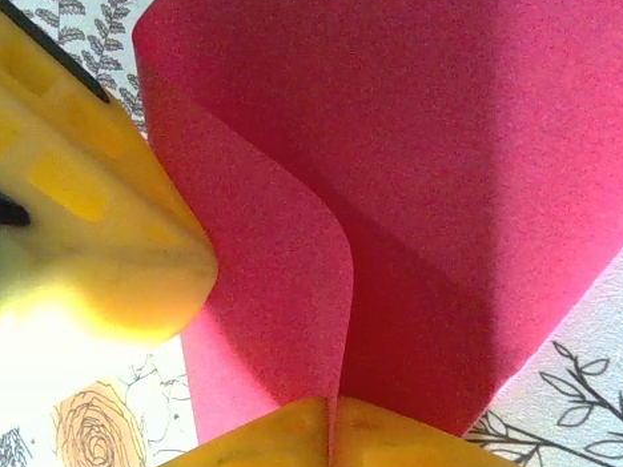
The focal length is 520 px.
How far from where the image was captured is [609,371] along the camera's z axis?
70mm

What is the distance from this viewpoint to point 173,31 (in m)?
0.109

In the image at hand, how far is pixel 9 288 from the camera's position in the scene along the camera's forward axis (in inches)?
2.11

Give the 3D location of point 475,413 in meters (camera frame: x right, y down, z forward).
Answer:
(0.026, 0.028, 0.080)

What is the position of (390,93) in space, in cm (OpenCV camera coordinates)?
(1.3, -2.3, 8.4)

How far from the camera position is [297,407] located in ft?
0.276

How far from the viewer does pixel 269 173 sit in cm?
9.7

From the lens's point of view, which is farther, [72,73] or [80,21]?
[80,21]

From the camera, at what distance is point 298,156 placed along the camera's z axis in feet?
0.309

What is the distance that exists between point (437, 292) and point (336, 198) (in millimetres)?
23

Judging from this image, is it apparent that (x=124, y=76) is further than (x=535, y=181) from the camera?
Yes

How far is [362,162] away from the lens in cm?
8.7

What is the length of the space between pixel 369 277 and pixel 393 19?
0.042 metres

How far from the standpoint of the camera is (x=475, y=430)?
0.081 metres

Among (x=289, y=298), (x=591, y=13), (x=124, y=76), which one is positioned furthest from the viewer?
(x=124, y=76)

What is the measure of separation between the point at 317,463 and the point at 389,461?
1.0 centimetres

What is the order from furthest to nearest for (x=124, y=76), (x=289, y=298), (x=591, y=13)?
(x=124, y=76), (x=289, y=298), (x=591, y=13)

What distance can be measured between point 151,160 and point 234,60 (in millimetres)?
27

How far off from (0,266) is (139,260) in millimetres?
17

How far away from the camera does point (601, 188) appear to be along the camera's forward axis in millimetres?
69

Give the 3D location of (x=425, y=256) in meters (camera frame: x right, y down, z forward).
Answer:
(0.018, 0.004, 0.083)

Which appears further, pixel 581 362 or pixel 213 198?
pixel 213 198
